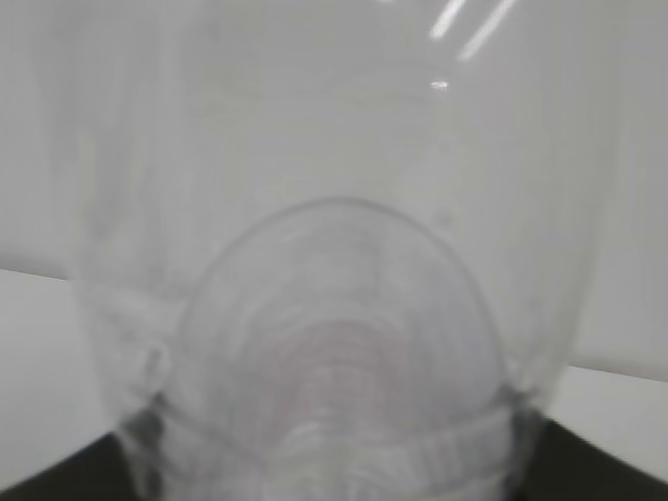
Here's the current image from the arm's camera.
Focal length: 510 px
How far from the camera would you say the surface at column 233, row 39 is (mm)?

I'd estimate 304 millimeters.

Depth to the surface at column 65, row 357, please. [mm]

About 372 millimeters from the camera.

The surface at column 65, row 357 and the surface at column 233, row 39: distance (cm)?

My estimate is 25.4 centimeters.

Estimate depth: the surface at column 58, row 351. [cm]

Close to 37.6 centimeters.

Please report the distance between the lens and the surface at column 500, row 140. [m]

About 0.317 meters.

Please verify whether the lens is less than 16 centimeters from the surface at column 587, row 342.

no

